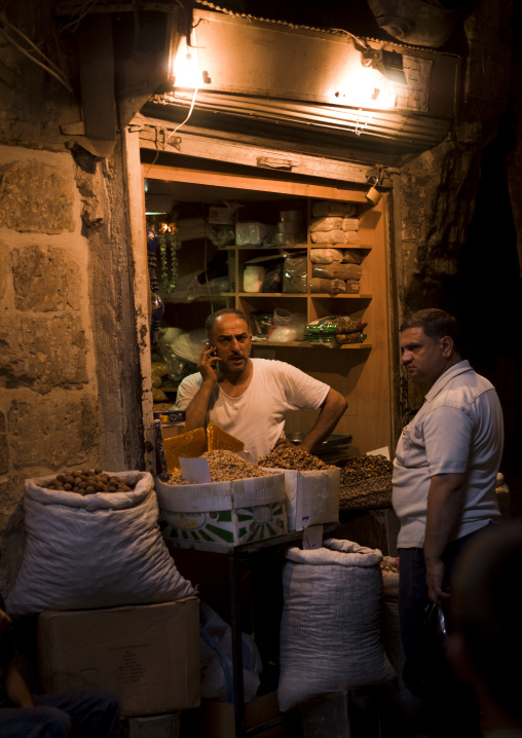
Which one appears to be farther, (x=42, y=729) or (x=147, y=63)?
(x=147, y=63)

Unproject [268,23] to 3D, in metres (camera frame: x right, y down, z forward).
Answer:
(0.04, -1.67, 3.24)

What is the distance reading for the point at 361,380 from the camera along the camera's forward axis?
15.0 ft

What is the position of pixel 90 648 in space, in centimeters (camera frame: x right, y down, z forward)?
(-61, 100, 240)

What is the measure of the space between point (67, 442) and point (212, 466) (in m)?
0.62

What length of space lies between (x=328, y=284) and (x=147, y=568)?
2.51 metres

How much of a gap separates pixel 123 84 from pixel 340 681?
2.67 metres

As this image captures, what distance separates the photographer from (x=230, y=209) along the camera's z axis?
4766 millimetres

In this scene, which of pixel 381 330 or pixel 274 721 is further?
pixel 381 330

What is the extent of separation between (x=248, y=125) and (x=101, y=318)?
1.29m

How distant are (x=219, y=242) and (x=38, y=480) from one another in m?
2.80

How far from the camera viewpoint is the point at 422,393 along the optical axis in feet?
14.2

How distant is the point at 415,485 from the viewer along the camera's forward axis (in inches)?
109

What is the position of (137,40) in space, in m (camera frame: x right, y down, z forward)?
(-0.50, -1.31, 2.69)

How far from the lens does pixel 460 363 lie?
2.83 meters

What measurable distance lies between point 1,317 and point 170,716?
1663mm

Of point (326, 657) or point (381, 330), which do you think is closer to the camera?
point (326, 657)

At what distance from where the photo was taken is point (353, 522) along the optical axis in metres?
3.68

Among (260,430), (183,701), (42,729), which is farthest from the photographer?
(260,430)

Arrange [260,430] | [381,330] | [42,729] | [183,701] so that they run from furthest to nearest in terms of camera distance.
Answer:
[381,330]
[260,430]
[183,701]
[42,729]

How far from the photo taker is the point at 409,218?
418 centimetres

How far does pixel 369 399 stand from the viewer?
451cm

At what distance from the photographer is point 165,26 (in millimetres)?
2664
